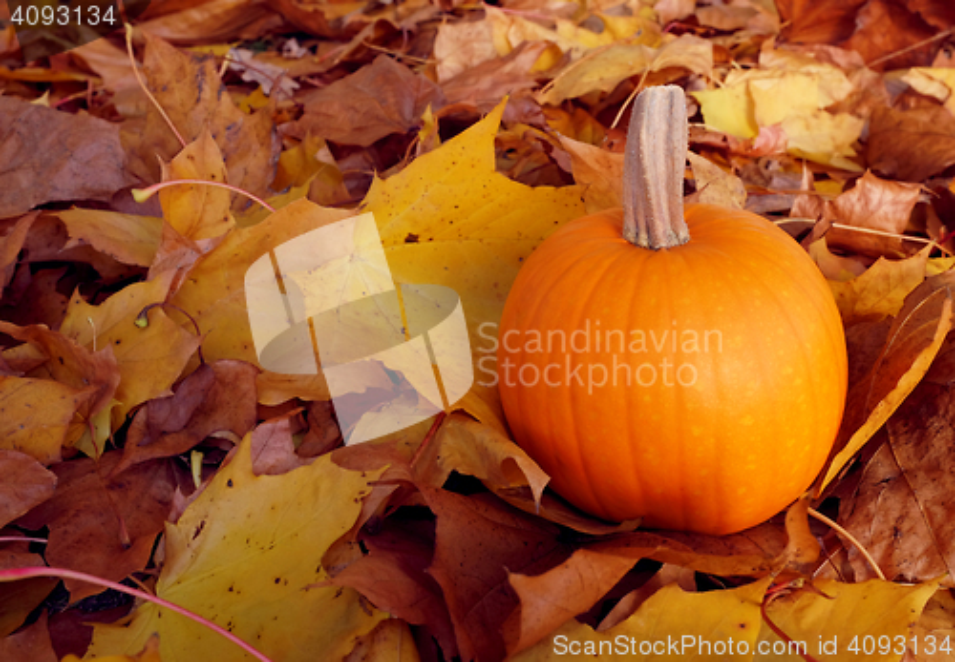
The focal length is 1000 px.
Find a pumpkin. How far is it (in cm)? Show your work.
Location: (673, 353)
Edges: (638, 98), (715, 533)
Apparent size = √((715 − 638)² + (533 − 98)²) = 442 px
True size ≈ 19.2 cm
Depth = focal length × true size / apparent size = 1000 × 19.2 / 442 = 43.4 cm
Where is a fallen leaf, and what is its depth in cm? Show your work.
Location: (466, 233)
Edges: (455, 138), (501, 428)
Apparent size = √((501 − 455)² + (428 − 138)²) = 294 px
True size ≈ 15.0 cm
Depth = focal length × true size / apparent size = 1000 × 15.0 / 294 = 51.0 cm
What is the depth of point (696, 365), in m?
0.419
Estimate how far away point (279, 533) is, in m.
0.425
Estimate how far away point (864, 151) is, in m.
0.666
